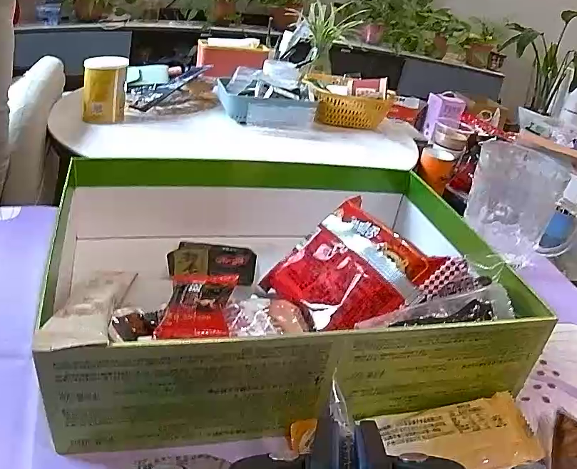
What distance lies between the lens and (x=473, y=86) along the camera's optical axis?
2.793 m

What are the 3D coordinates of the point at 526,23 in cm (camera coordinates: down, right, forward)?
(-133.6, 139.3, 285.4)

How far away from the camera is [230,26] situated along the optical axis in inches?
92.77

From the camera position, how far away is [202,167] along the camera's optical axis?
39.9cm

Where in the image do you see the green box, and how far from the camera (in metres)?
(269, 379), 0.239 metres

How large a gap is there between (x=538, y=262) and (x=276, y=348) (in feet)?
1.214

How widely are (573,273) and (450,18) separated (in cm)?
216.2

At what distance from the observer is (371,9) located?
255.0 cm

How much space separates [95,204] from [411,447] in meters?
0.281

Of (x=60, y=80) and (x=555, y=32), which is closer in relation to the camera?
(x=60, y=80)

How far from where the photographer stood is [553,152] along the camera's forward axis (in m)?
0.826

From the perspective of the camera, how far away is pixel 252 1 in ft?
7.807

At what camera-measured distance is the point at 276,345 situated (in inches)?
9.01

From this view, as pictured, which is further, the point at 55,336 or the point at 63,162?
the point at 63,162

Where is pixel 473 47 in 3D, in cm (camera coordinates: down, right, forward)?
(-107.0, 99.3, 273.1)

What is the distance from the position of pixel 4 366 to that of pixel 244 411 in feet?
0.483

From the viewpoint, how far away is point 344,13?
260.0cm

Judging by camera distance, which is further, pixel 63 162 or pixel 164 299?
pixel 63 162
